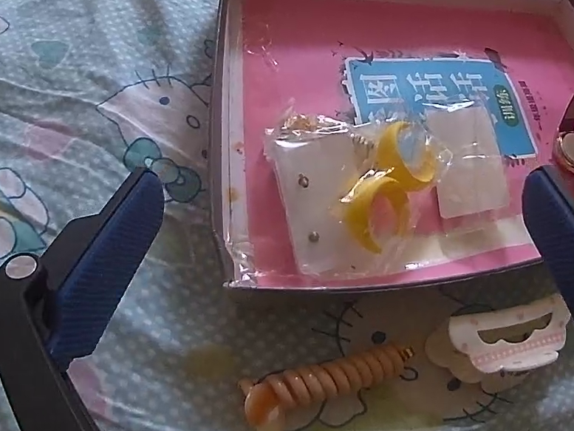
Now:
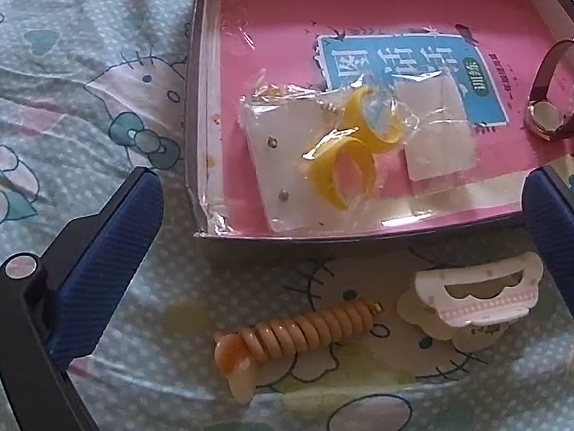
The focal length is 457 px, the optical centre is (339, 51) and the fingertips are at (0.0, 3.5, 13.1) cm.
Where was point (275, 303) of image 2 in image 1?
[303, 347]
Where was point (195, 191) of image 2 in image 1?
[220, 231]
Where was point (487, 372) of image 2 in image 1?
[513, 413]
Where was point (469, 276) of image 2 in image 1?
[501, 321]
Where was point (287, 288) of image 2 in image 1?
[314, 331]
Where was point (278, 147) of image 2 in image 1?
[309, 186]
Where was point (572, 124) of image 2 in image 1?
out of view
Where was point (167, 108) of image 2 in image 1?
[186, 134]
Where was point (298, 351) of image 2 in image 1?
[327, 397]
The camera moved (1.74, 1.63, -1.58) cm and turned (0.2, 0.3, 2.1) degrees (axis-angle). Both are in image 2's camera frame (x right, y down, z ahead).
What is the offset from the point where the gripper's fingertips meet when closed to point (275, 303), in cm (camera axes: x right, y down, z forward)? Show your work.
Match in image 1: (303, 347)
Lens distortion: too large to triangulate
Depth by eye ≈ 19.0 cm
Right of the camera ≈ -3.0 cm
Down from the camera ≈ 11.9 cm
From the fingertips = (right, down, depth) − fingertips = (-3.0, 11.9, 19.0) − (0.0, 3.5, 13.1) = (-3.0, 8.4, 5.9) cm
Between the fingers? no
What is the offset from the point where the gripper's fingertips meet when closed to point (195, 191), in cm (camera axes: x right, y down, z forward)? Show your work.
Match in image 1: (220, 231)
Lens distortion: too large to triangulate
Depth by eye ≈ 19.5 cm
Right of the camera ≈ -6.6 cm
Down from the camera ≈ 6.5 cm
From the fingertips = (right, down, depth) − fingertips = (-6.6, 6.5, 19.5) − (0.0, 3.5, 13.1) = (-6.6, 3.0, 6.4) cm
Between the fingers? no
